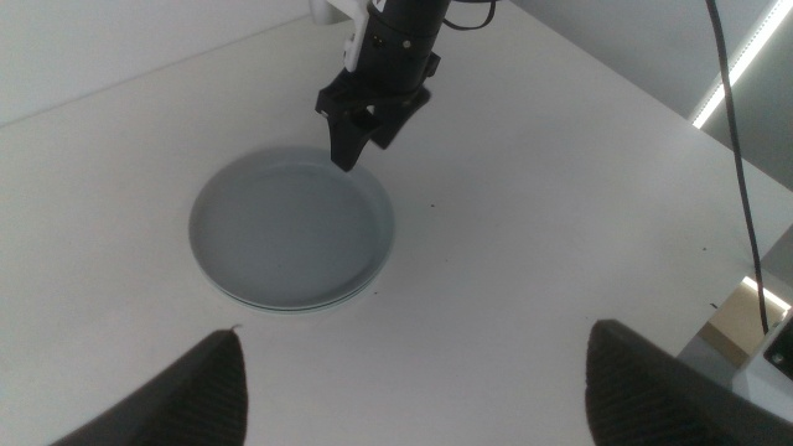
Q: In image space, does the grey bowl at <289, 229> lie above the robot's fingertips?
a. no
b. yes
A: b
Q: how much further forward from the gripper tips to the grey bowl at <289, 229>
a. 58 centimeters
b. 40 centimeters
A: b
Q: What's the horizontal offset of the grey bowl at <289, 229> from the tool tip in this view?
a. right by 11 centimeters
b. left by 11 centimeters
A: b
